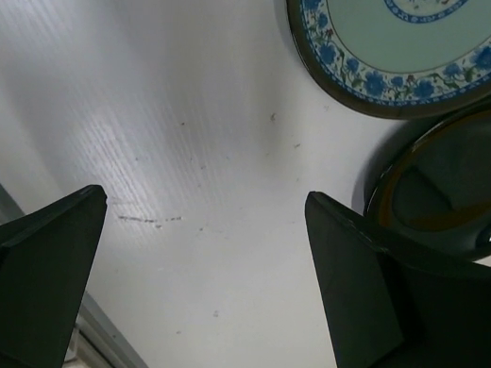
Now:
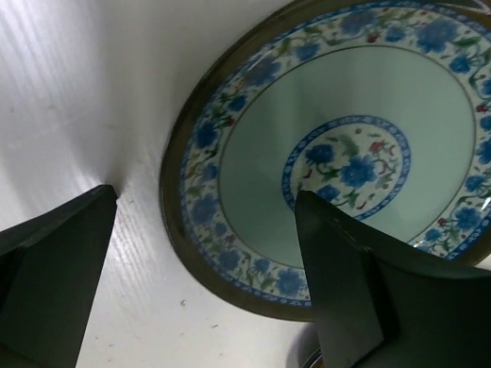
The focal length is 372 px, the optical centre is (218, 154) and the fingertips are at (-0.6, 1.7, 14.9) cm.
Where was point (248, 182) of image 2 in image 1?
out of view
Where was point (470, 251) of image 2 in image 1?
out of view
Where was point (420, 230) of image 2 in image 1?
out of view
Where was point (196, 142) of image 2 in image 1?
out of view
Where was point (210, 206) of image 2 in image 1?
out of view
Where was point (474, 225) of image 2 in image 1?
out of view
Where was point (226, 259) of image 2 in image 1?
[325, 53]
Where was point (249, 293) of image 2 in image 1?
[343, 89]
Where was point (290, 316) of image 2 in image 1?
[376, 113]
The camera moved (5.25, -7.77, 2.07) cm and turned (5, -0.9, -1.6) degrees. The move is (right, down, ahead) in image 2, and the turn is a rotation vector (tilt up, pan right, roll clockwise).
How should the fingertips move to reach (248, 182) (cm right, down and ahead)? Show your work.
Match in image 1: out of view, so can't triangulate
Depth by eye ≈ 14.8 cm
Right of the camera = (x - centre x) · depth / focal length = (248 - 218) · 14.8 / 372 = 1.2 cm
Down from the camera = (y - centre y) · depth / focal length = (182 - 154) · 14.8 / 372 = 1.1 cm
From the fingertips = (right, down, depth) - fingertips = (1.2, 1.1, 14.8) - (-0.6, 1.7, 14.9) = (1.8, -0.6, -0.1) cm
Would closing now pinch that exact spot? yes
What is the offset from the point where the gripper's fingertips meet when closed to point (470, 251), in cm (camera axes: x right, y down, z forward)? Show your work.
Match in image 1: out of view, so can't triangulate
Depth by eye ≈ 16.3 cm
Right of the camera ≈ 11.2 cm
Down from the camera ≈ 4.3 cm
From the fingertips = (right, down, depth) - fingertips = (11.2, 4.3, 16.3) - (-0.6, 1.7, 14.9) = (11.8, 2.6, 1.4) cm
Would closing now pinch that exact spot? no
